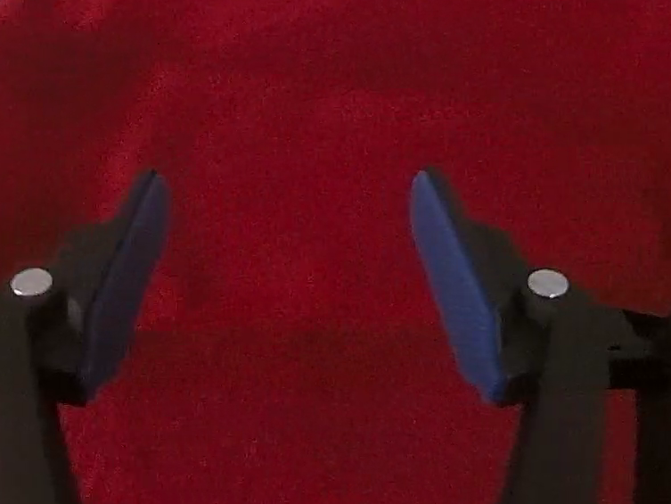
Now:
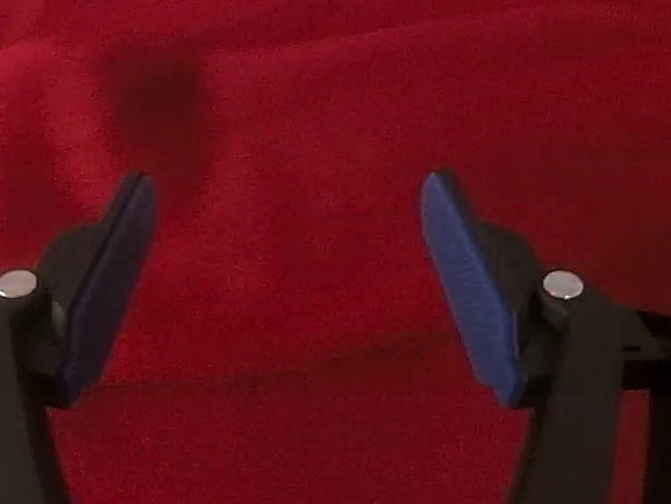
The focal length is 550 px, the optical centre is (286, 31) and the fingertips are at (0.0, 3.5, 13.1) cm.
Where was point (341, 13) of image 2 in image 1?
[373, 21]
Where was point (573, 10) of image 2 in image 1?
[574, 20]
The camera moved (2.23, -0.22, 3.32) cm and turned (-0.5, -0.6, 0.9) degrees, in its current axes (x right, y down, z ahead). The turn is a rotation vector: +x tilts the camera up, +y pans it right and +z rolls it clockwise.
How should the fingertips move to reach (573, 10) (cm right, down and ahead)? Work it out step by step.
Same point in image 1: (574, 20)
Lens distortion: too large to triangulate
Depth ≈ 19.4 cm
Right of the camera ≈ 11.2 cm
Down from the camera ≈ -0.8 cm
From the fingertips = (right, down, depth) - fingertips = (11.2, -0.8, 19.4) - (0.0, 3.5, 13.1) = (11.2, -4.3, 6.3) cm
Between the fingers? no
